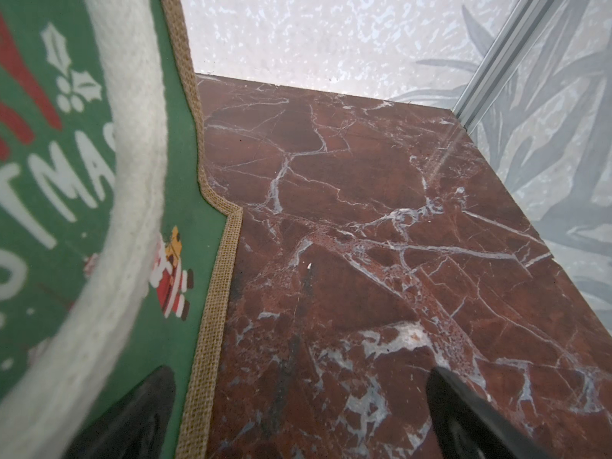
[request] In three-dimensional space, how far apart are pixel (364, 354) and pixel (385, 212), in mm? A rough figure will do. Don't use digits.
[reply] One hundred thirty-one millimetres
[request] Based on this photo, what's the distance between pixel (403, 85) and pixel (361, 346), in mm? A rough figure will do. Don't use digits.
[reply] Three hundred ninety-eight millimetres
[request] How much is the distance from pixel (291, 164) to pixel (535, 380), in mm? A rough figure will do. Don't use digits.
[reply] Two hundred fifty-six millimetres
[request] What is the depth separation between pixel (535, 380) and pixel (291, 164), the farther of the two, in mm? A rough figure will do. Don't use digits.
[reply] Eighty-nine millimetres
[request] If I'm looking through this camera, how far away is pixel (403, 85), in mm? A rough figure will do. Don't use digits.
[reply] Four hundred twenty millimetres
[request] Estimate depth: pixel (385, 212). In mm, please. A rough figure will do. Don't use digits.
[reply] Two hundred fifty-six millimetres
